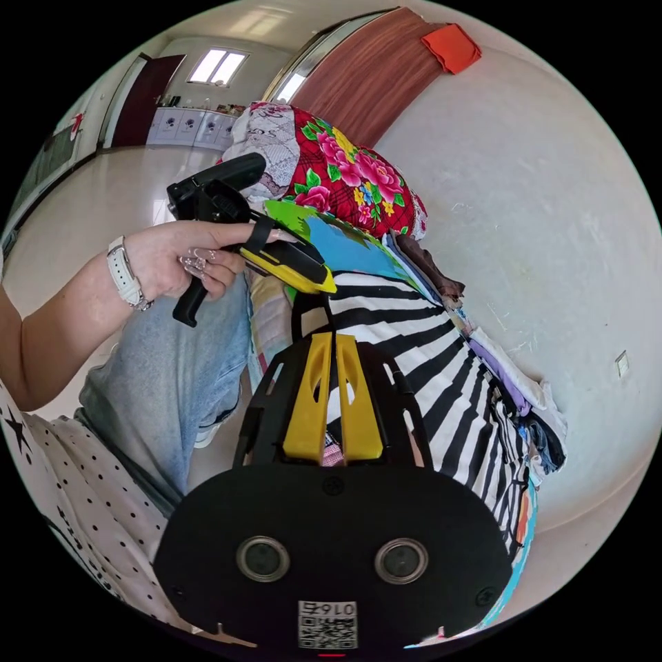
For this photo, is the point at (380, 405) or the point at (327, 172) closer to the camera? the point at (380, 405)
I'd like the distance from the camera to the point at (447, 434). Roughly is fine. roughly 0.30 meters
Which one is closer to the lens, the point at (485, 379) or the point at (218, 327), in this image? the point at (218, 327)
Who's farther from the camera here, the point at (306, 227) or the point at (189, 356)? the point at (306, 227)
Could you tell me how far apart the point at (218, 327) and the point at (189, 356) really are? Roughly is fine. roughly 0.08 meters
